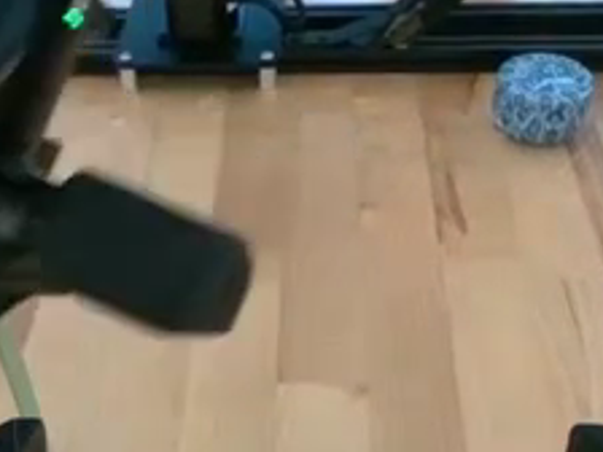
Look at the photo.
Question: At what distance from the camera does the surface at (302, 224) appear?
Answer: 558 mm.

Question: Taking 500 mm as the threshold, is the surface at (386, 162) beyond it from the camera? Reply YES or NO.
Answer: YES.

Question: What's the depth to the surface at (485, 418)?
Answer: 445 mm.

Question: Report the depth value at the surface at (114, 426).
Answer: 434 mm.

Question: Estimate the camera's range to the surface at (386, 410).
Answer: 446 mm.

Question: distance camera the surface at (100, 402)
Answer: 446 mm.

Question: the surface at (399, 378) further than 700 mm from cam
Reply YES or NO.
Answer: NO.

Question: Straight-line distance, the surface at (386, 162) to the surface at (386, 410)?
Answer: 214 mm.

